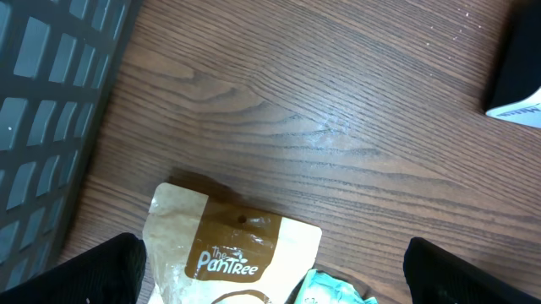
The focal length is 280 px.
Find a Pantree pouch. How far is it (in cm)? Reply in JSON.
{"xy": [232, 252], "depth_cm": 22.8}
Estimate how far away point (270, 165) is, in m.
0.255
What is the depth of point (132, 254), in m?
0.094
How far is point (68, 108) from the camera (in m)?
0.166
